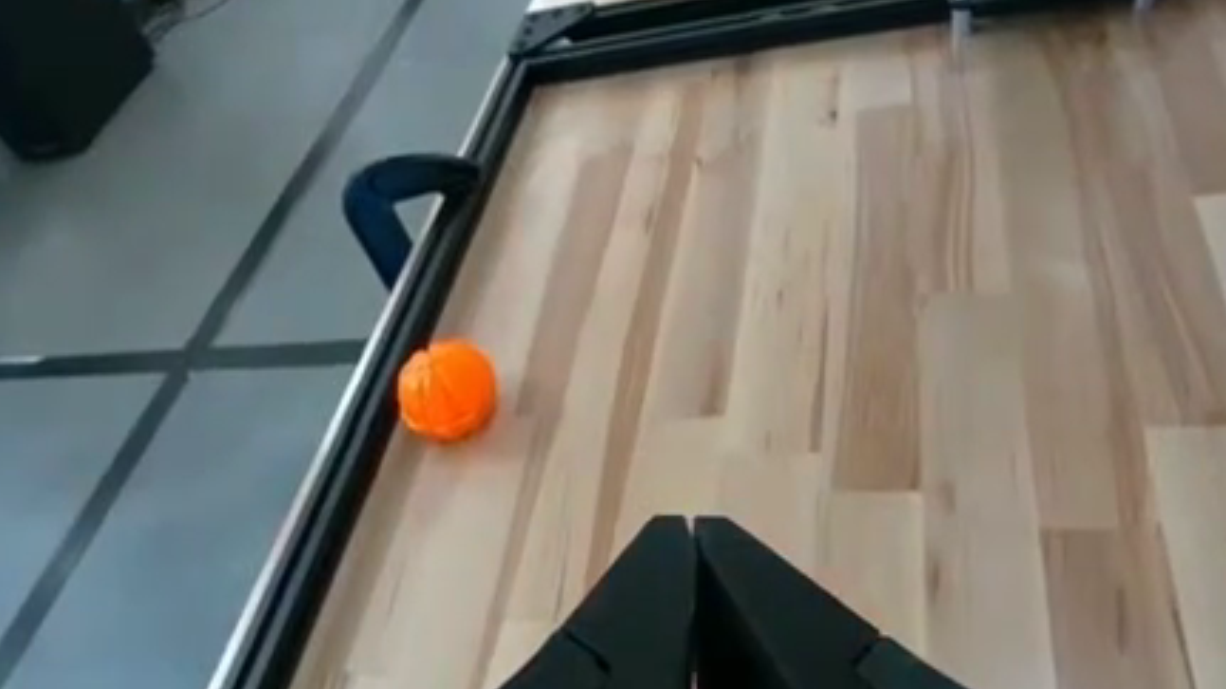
the orange fruit at (448, 377) how wide
Answer in meters.
Answer: around 0.049 m
Can you tell how far the orange fruit at (448, 377) is from the camera? Answer in meters.
Answer: around 0.468 m
